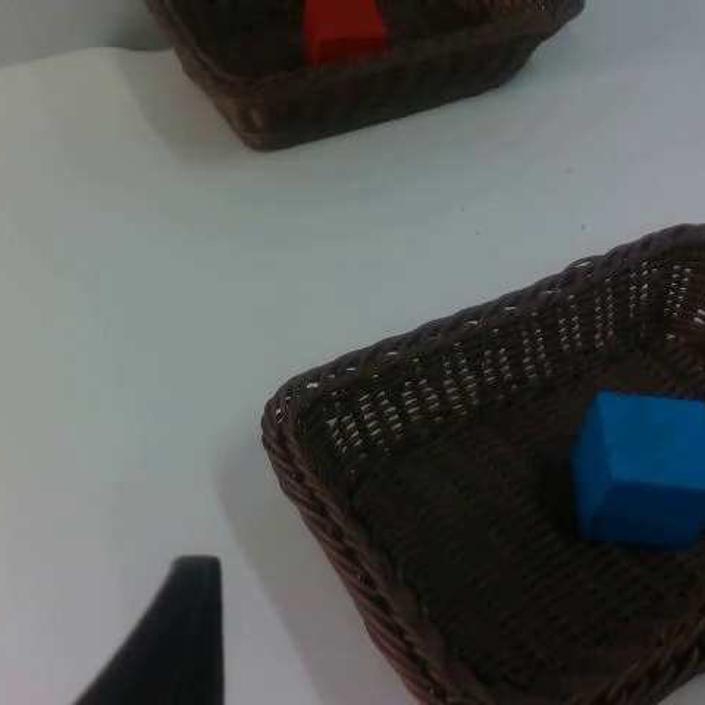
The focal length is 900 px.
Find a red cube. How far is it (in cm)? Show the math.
Location: (344, 30)
Edge pixels: (304, 33), (387, 33)
Size in pixels = 387 − 304 = 83 px
True size ≈ 5.9 cm
Distance from the camera = focal length × true size / size in pixels = 900 × 5.9 / 83 = 64.0 cm
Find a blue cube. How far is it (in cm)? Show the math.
Location: (641, 461)
Edge pixels: (641, 397), (641, 542)
Size in pixels = 542 − 397 = 145 px
True size ≈ 6.8 cm
Distance from the camera = focal length × true size / size in pixels = 900 × 6.8 / 145 = 42.2 cm
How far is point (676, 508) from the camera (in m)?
0.401
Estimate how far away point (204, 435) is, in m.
0.489
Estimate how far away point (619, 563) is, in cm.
42.4
